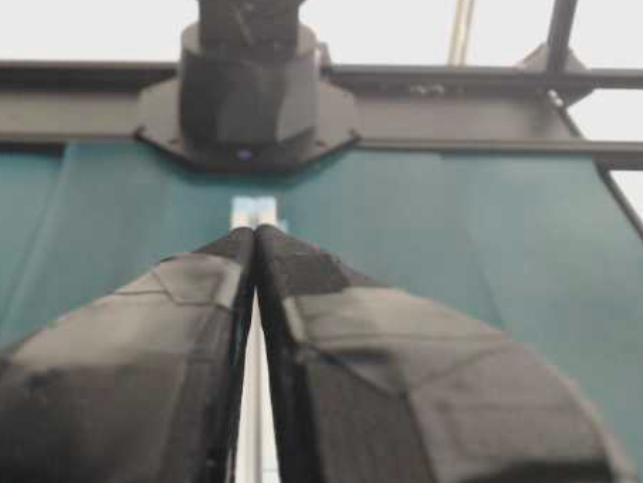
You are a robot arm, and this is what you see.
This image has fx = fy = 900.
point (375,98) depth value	30 inches
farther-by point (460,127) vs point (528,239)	4 inches
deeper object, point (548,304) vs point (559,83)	Point (559,83)
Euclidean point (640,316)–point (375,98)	12 inches
